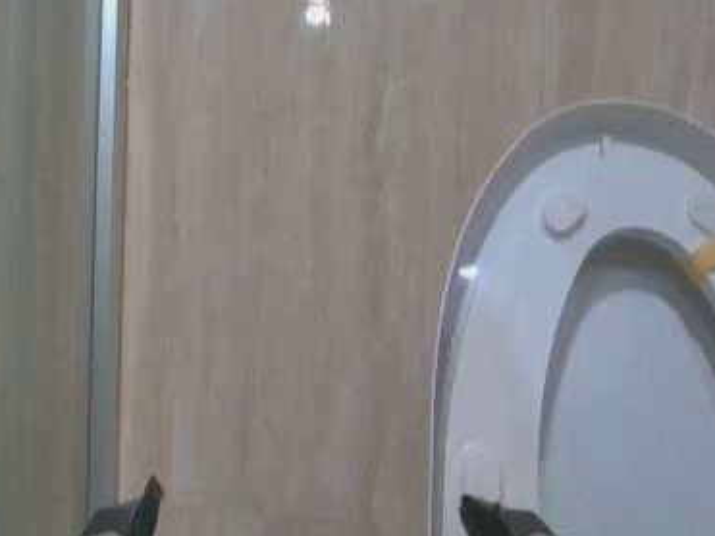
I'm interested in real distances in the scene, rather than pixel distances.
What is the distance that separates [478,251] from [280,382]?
0.338 meters

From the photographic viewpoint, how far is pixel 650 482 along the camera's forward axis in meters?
0.602

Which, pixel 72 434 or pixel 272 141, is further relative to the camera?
pixel 272 141

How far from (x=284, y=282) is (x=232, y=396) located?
0.449 feet

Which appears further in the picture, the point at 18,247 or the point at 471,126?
the point at 471,126

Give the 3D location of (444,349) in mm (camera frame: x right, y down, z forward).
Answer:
(75, 56, 573)

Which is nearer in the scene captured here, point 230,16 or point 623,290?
point 623,290

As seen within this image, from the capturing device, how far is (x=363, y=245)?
863 millimetres

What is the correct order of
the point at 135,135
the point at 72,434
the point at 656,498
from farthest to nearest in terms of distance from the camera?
the point at 135,135 > the point at 72,434 > the point at 656,498

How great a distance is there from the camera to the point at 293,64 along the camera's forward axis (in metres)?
0.883

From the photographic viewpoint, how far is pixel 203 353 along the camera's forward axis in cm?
83.5

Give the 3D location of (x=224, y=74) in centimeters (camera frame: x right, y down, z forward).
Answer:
(-19.3, -20.5, 87.7)

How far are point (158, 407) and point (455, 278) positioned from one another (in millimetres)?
450

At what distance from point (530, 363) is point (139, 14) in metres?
0.653

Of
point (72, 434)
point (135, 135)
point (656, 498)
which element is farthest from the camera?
point (135, 135)

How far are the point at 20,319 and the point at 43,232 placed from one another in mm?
92

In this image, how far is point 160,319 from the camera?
32.93 inches

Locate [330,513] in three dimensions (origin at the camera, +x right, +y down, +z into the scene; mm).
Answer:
(-40, 247, 821)

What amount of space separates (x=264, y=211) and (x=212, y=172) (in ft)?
0.278

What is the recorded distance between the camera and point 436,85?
2.925ft

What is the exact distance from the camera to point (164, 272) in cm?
84.3

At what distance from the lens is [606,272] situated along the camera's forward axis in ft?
2.058

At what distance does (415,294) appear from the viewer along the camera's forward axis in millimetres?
860
